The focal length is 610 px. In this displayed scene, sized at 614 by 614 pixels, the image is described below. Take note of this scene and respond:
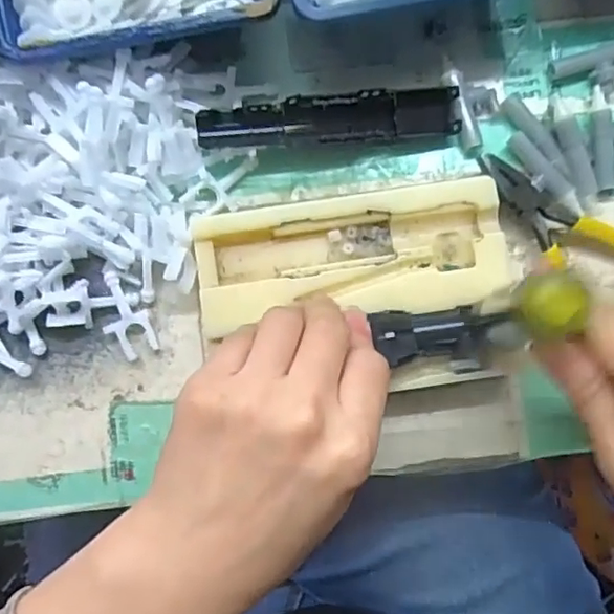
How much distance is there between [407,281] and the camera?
0.275 metres

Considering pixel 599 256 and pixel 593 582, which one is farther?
pixel 593 582

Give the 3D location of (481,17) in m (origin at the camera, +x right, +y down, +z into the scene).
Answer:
(0.086, -0.143, 0.304)

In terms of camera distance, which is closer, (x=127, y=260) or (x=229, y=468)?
(x=229, y=468)

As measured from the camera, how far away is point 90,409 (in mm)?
285

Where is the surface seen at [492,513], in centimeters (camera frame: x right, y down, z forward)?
(9.9, 11.1, 32.9)

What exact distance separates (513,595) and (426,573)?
0.047m

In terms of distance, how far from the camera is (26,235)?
0.907 feet

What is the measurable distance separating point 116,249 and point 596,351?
20.1 cm

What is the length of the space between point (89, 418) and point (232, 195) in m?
0.124

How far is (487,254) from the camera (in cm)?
27.4

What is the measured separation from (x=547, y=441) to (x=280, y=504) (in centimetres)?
14.9

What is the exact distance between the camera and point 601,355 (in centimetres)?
21.2

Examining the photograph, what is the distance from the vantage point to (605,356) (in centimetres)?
21.0

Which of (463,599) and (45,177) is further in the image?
(463,599)

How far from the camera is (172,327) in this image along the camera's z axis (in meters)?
0.291

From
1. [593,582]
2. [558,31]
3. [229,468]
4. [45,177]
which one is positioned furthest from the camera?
[593,582]

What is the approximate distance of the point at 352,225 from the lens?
279 millimetres

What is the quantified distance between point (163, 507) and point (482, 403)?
157 millimetres

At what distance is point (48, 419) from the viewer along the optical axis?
0.286 m

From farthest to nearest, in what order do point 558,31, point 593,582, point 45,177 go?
1. point 593,582
2. point 558,31
3. point 45,177

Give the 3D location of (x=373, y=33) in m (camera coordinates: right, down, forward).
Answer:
(0.033, -0.136, 0.306)

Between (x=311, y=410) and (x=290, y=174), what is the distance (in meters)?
0.140
